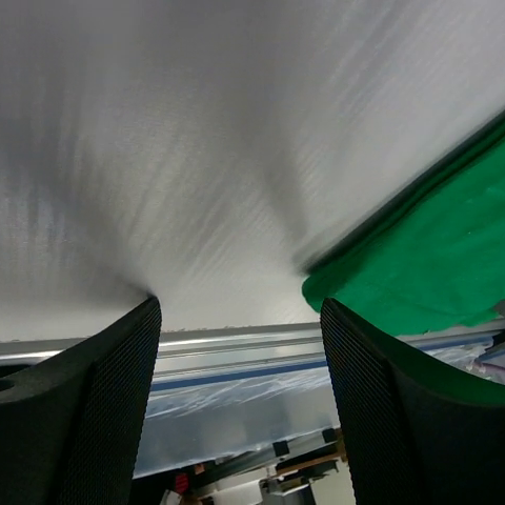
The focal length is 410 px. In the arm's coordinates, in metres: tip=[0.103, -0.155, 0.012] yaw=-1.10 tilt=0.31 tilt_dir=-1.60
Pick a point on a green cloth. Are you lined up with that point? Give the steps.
Green cloth: at (489, 231)
Spot straight below the gripper: (233, 287)
Gap right in the picture ≈ 0.096 m
Gap up in the picture ≈ 0.012 m
Picture right, in the arm's axes = (cos(yaw), sin(yaw)) = (cos(-1.10), sin(-1.10)) = (0.454, -0.891)
Picture up, in the arm's axes = (-sin(yaw), cos(yaw)) = (0.891, 0.454)
Move = gap right · picture right + gap up · picture up = 0.096 · (0.454, -0.891) + 0.012 · (0.891, 0.454) = (0.054, -0.080) m
Goal = tip + move = (0.103, -0.155) + (0.054, -0.080) = (0.157, -0.235) m
Length of the move = √(0.054² + (-0.080)²) = 0.097 m
Lined up (within 0.02 m)? 0.097 ≥ 0.02, so no
